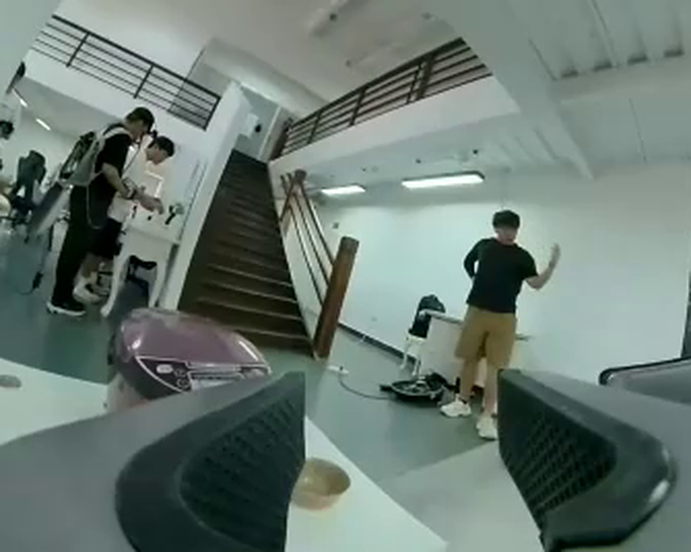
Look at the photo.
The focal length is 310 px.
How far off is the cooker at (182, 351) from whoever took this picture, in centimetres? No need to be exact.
47
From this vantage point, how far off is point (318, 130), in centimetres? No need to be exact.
514
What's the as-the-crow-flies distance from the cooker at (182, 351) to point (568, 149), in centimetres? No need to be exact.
283
